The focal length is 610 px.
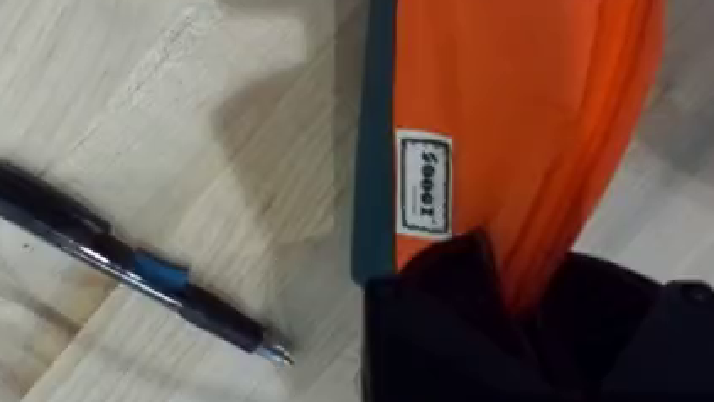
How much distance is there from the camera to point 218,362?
256 mm

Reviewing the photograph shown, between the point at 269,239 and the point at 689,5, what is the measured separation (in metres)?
0.196

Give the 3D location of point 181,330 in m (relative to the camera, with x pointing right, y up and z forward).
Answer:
(-0.072, -0.053, 0.250)

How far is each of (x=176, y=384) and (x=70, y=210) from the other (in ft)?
0.276

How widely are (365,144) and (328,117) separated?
18 millimetres

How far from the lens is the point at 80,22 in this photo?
0.216 meters

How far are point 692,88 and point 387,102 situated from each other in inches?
5.34

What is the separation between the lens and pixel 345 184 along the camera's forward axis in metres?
0.247

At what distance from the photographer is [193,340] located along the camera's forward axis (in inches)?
9.92

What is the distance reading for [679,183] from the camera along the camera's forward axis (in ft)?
0.902

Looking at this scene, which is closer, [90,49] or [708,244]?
[90,49]

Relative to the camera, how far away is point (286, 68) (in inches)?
9.13

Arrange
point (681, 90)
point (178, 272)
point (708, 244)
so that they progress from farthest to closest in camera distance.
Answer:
point (708, 244) > point (681, 90) > point (178, 272)

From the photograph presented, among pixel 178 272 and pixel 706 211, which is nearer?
pixel 178 272

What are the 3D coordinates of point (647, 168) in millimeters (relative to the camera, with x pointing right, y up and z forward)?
(127, 14, 270)

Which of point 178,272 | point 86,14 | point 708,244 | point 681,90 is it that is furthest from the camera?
point 708,244

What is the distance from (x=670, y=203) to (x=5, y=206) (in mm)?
272

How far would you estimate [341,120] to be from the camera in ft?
0.789

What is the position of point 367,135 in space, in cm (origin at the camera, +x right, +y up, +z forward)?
(0.4, 2.5, 24.0)

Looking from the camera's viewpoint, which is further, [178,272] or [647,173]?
[647,173]

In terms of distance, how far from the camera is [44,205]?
0.223 metres

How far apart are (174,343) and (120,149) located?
0.269ft

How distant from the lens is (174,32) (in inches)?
8.74
